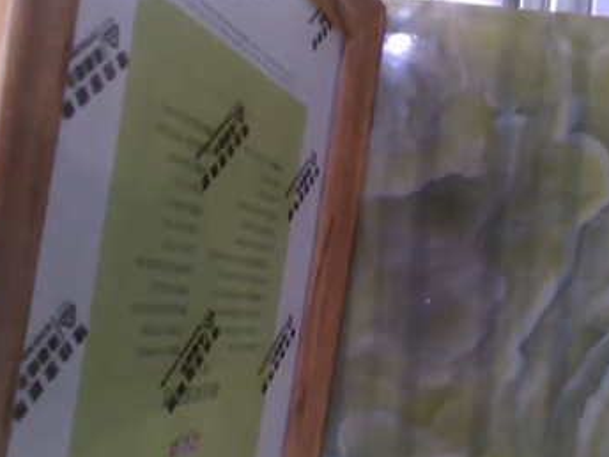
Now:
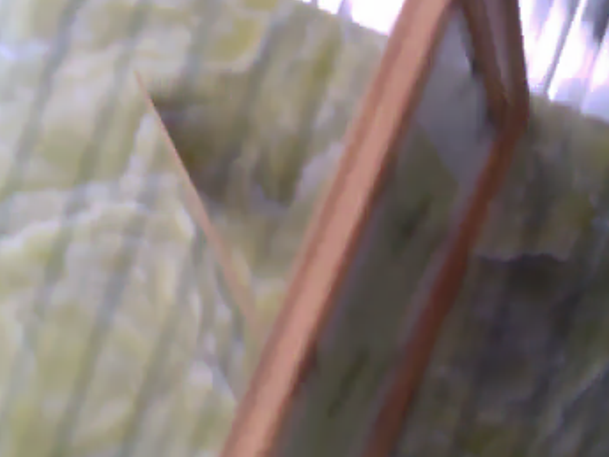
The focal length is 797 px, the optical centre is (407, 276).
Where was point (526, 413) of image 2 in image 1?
[479, 363]
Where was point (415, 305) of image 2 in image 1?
[292, 263]
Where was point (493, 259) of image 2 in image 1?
[391, 196]
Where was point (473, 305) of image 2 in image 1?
[384, 254]
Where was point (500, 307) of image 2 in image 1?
[415, 248]
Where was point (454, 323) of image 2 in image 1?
[367, 281]
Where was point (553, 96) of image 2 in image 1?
out of view
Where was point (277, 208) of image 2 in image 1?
hidden
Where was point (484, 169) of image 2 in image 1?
[344, 90]
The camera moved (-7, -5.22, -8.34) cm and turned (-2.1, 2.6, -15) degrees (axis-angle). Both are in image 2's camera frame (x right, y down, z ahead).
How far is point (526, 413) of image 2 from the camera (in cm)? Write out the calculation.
In image 1: (479, 363)
Lens distortion: small
With the camera's turn undone = (479, 363) rotated by (2.1, -2.6, 15) degrees = (422, 345)
Parallax in x = 422 - 526 = -104 px
Pixels from centre = 422 - 407 = 15 px
Depth = (focal length * move right - pixels from centre * move ahead) / parallax = (797 * (-7) - 15 * (-8.34)) / (-104) = (-5579 - (-125.1)) / (-104) = -5453.9 / (-104) = 52.4 cm
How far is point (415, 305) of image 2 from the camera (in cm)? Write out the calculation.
In image 1: (292, 263)
Lens distortion: small
With the camera's turn undone = (292, 263) rotated by (2.1, -2.6, 15) degrees = (266, 200)
Parallax in x = 266 - 415 = -149 px
Pixels from centre = 266 - 407 = -141 px
Depth = (focal length * move right - pixels from centre * move ahead) / parallax = (797 * (-7) - (-141) * (-8.34)) / (-149) = (-5579 - 1175.94) / (-149) = -6754.94 / (-149) = 45.3 cm
